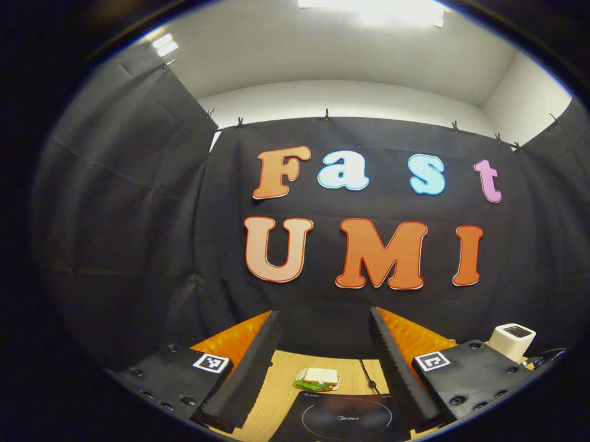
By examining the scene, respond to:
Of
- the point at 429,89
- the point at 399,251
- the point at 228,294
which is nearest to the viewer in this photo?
the point at 399,251

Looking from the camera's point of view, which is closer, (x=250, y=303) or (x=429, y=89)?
(x=250, y=303)

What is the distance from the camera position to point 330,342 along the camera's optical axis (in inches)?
24.47

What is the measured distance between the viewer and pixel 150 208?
655 millimetres

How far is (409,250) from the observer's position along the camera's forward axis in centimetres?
62.2

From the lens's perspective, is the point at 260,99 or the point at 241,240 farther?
the point at 260,99

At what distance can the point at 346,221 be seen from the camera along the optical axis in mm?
720

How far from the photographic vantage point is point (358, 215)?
0.715 m

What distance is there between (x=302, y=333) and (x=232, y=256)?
0.471 m

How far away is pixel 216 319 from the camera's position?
2.478 feet

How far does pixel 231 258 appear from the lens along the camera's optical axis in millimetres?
828

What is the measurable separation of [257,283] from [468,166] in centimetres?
113.1

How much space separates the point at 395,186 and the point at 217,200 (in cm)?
81.8

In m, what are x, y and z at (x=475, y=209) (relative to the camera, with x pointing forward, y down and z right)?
(0.561, -0.058, 0.748)

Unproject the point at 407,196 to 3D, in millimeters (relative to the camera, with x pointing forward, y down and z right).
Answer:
(676, -111, 437)

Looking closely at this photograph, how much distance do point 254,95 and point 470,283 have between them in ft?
9.570

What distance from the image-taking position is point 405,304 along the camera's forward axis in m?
0.578
